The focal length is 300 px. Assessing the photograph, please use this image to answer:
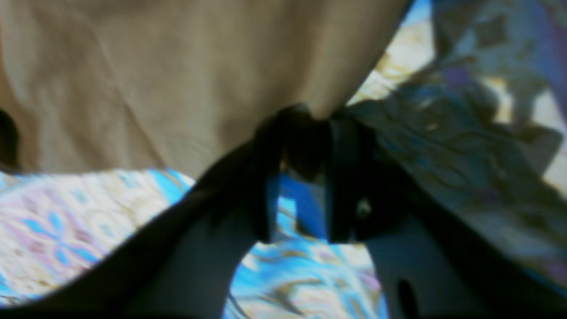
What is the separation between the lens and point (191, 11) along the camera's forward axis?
114mm

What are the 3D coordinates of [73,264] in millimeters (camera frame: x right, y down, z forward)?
(-175, 88, 270)

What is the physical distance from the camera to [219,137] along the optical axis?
13.6 centimetres

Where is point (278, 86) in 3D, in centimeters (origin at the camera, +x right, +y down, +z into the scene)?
(-0.2, -2.7, 10.9)

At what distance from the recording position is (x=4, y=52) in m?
0.159

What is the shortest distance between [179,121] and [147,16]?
1.73 inches

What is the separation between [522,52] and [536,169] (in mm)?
39

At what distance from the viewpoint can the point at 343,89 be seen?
0.097 metres

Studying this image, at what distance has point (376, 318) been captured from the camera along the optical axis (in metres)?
0.152

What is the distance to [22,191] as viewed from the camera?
0.242m

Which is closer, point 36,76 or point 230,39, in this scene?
point 230,39

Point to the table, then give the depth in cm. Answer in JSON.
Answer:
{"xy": [39, 227], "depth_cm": 26.1}

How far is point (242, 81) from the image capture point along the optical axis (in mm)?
118

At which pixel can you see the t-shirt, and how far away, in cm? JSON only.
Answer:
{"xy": [177, 63], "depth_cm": 12.8}

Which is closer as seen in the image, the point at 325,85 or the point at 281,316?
the point at 325,85

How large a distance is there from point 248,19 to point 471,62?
0.075 meters

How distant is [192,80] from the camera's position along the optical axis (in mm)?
128

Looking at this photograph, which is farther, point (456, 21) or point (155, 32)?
point (155, 32)
